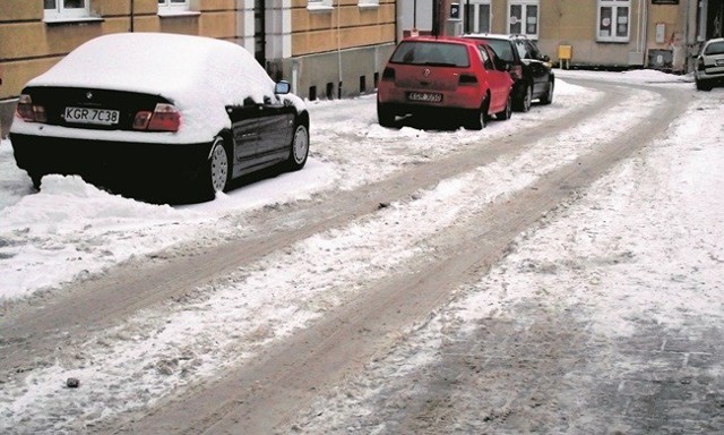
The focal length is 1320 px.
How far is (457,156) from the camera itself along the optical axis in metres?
16.7

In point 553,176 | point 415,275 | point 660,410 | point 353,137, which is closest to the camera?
point 660,410

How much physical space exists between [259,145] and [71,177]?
262 centimetres

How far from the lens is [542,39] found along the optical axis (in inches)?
2124

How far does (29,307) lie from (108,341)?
985mm

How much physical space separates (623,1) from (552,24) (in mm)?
3158

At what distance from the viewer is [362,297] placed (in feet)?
27.5

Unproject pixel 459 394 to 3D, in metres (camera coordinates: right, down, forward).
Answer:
(0.46, 0.84, 6.25)

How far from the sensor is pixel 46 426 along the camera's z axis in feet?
18.6

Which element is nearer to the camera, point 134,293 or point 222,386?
point 222,386

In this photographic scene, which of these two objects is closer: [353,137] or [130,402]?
[130,402]

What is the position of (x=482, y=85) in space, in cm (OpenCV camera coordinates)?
(191, -209, 2097)

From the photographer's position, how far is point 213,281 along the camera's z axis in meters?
8.71

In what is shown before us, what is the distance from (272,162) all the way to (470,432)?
855 centimetres

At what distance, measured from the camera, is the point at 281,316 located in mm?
7777

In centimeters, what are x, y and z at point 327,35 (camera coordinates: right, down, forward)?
(-73, -385, 2806)

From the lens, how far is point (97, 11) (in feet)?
62.3

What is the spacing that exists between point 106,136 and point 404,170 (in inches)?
177

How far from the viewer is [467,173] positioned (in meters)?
14.8

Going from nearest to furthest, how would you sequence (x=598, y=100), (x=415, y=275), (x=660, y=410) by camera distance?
1. (x=660, y=410)
2. (x=415, y=275)
3. (x=598, y=100)

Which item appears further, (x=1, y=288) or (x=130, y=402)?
(x=1, y=288)

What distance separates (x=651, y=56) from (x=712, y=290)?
44.3 m

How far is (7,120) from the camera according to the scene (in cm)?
1678
